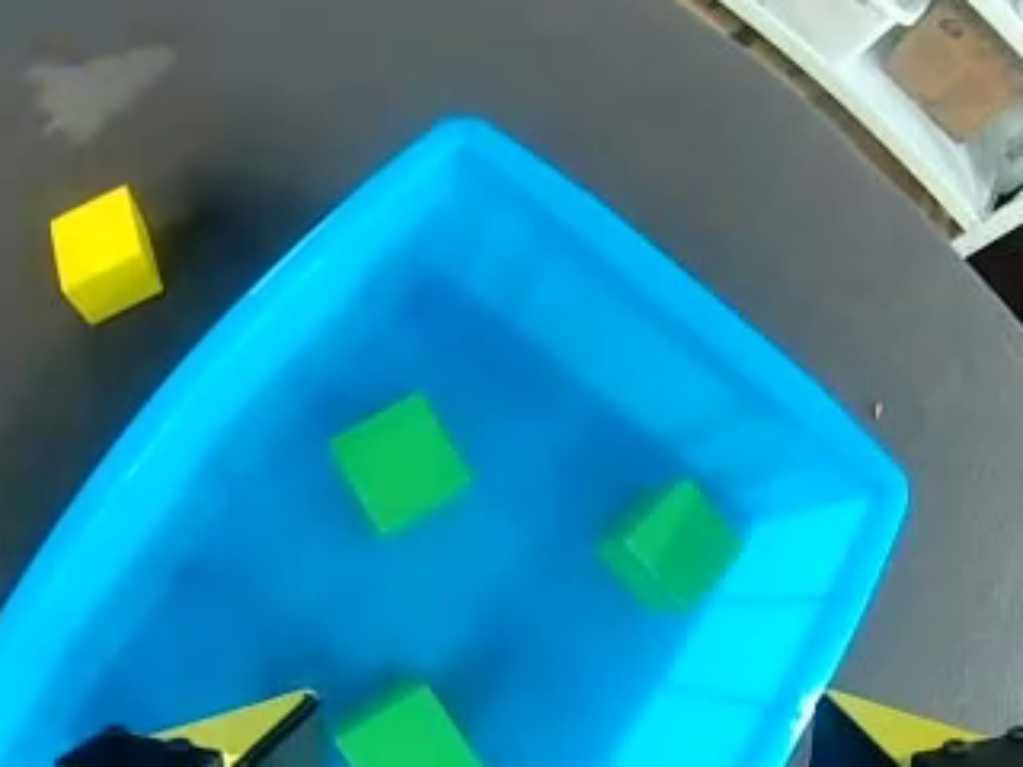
Along the image's horizontal, which way should someone push the green cube at pixel [404, 471] to move it toward the yellow cube at pixel [107, 266], right or left?
Answer: left
In pixel coordinates, is x of the green cube at pixel [404, 471] minus x of the yellow cube at pixel [107, 266] positive or negative?
Answer: positive
